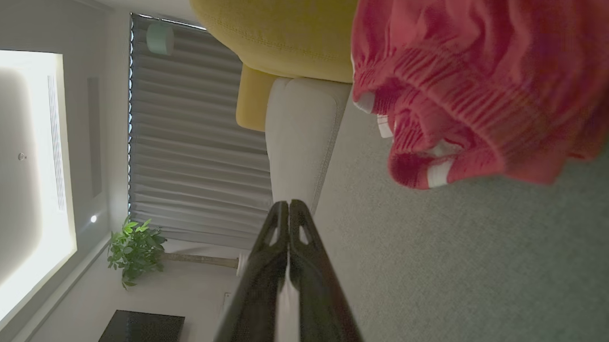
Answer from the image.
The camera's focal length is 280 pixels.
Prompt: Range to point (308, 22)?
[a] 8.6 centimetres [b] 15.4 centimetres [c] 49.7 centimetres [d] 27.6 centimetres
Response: c

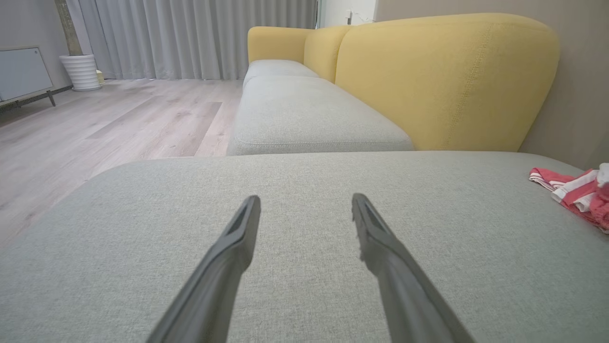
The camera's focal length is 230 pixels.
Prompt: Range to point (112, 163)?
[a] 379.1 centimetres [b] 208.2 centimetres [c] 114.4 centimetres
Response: c

